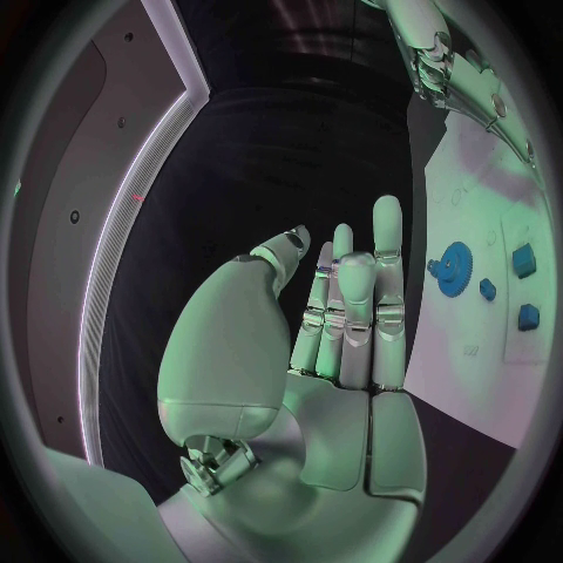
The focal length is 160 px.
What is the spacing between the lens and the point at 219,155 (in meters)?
0.871

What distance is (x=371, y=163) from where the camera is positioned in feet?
2.165

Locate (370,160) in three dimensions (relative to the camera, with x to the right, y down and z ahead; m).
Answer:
(0.447, -0.507, 0.665)

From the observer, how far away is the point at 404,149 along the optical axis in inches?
25.11

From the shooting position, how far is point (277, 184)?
2.405 feet

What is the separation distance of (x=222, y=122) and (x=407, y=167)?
4.242ft

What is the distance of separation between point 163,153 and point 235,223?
115.0 cm

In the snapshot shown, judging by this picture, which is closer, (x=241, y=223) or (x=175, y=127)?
(x=241, y=223)

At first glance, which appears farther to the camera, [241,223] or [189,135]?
[189,135]

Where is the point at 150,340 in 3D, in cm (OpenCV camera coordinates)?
(-78.1, 27.4, 72.8)

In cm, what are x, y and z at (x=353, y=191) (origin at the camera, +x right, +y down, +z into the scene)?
(32.3, -33.5, 65.2)

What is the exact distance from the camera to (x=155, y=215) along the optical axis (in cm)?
91.3

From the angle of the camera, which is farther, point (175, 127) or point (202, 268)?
point (175, 127)

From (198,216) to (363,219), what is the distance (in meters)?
0.845

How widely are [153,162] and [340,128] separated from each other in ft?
4.963

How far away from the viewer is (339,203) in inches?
25.78

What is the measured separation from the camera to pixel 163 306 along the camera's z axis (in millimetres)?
752

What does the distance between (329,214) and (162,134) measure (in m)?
1.586

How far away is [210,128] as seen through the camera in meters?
0.981

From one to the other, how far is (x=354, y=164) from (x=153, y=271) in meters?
1.259

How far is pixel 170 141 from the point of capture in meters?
1.048
